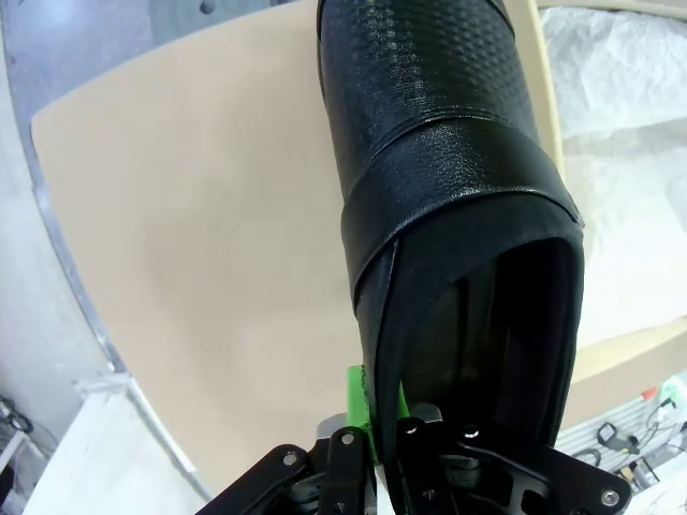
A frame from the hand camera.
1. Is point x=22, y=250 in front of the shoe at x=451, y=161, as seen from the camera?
No
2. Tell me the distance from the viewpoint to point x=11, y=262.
131.4cm.
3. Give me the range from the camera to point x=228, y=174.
Somewhere near 33.6cm.
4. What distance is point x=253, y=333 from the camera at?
Looks like 40.3cm.
